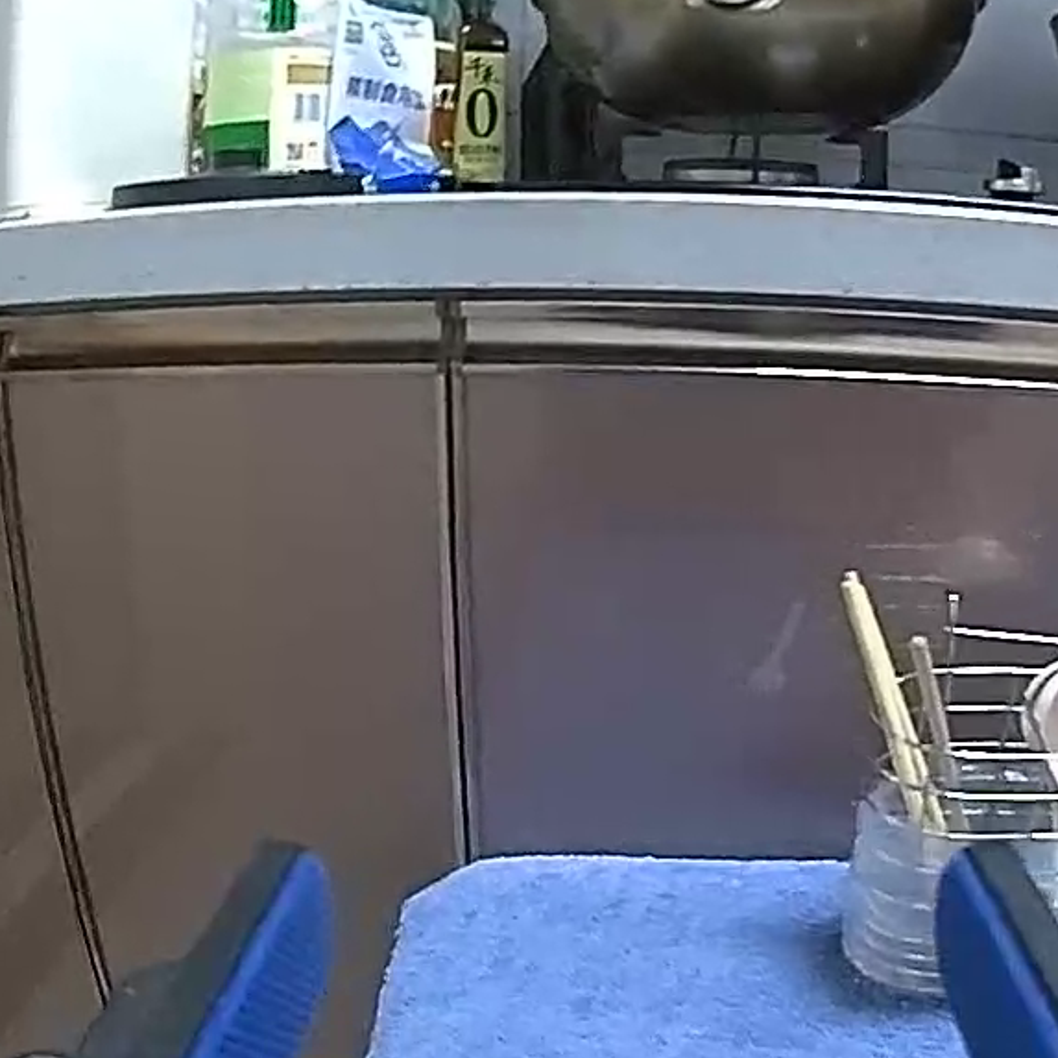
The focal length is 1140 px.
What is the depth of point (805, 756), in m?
0.582
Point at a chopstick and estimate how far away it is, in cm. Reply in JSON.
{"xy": [852, 589], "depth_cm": 47.0}
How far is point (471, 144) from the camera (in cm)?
94.1
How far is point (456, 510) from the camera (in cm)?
55.0
